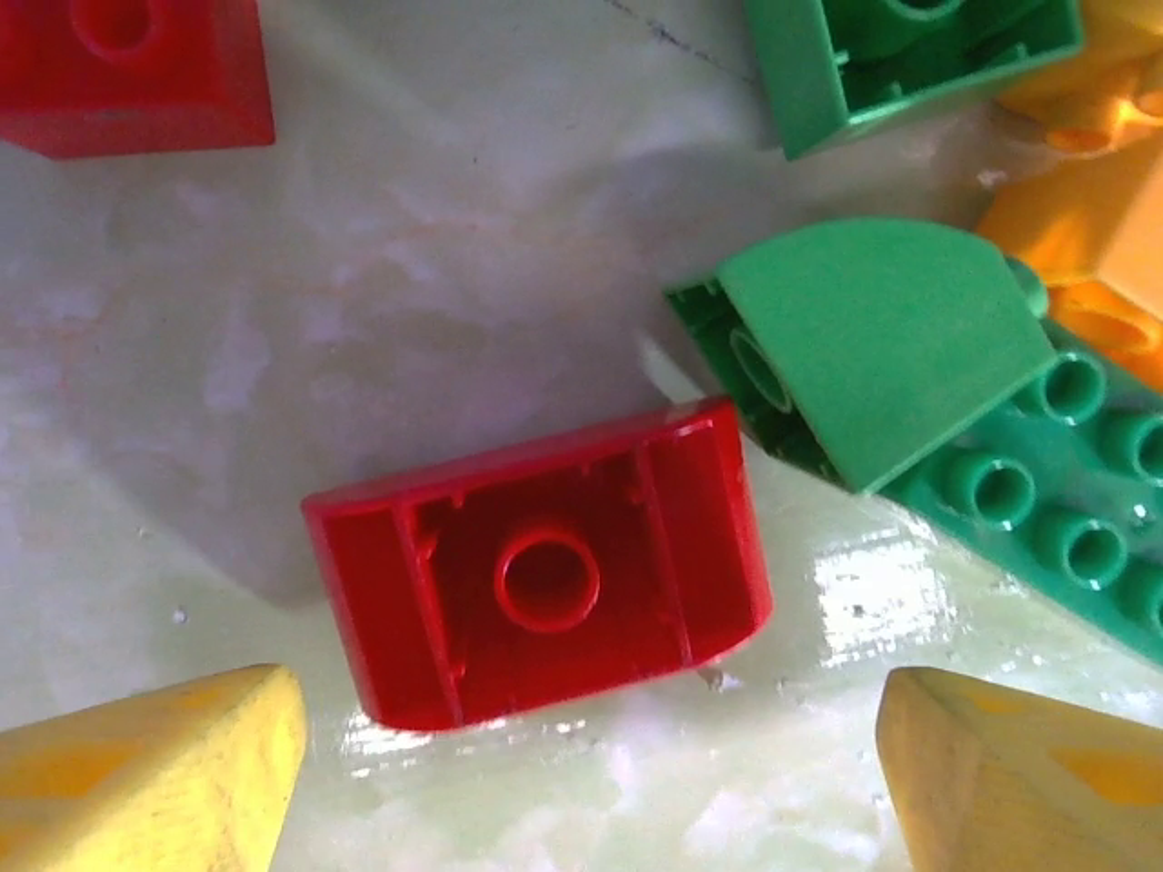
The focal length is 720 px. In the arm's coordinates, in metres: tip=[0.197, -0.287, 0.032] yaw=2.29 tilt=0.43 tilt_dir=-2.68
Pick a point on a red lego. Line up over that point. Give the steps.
Red lego: at (587, 562)
Going straight down, the gripper lands at: (589, 658)
Gap right in the image ~ -0.001 m
Gap up in the image ~ 0.014 m
Image right, in the arm's axes = (cos(yaw), sin(yaw)) = (cos(2.29), sin(2.29)) = (-0.659, 0.752)
Image up, in the arm's axes = (-sin(yaw), cos(yaw)) = (-0.752, -0.659)
Move = gap right * image right + gap up * image up = -0.001 * (-0.659, 0.752) + 0.014 * (-0.752, -0.659) = (-0.010, -0.010) m
Target = tip + move = (0.197, -0.287) + (-0.010, -0.010) = (0.187, -0.297) m
Distance to move = sqrt((-0.010)**2 + (-0.010)**2) = 0.014 m
Lined up before moving (within 0.02 m)? 0.014 < 0.02, so yes
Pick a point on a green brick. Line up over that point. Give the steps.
Green brick: at (862, 336)
Going straight down, the gripper lands at: (589, 658)
Gap right in the image ~ 0.029 m
Gap up in the image ~ 0.042 m
Image right, in the arm's axes = (cos(yaw), sin(yaw)) = (cos(2.29), sin(2.29)) = (-0.659, 0.752)
Image up, in the arm's axes = (-sin(yaw), cos(yaw)) = (-0.752, -0.659)
Move = gap right * image right + gap up * image up = 0.029 * (-0.659, 0.752) + 0.042 * (-0.752, -0.659) = (-0.051, -0.006) m
Target = tip + move = (0.197, -0.287) + (-0.051, -0.006) = (0.146, -0.293) m
Distance to move = sqrt((-0.051)**2 + (-0.006)**2) = 0.051 m
Lined up before moving (within 0.02 m)? 0.051 >= 0.02, so no
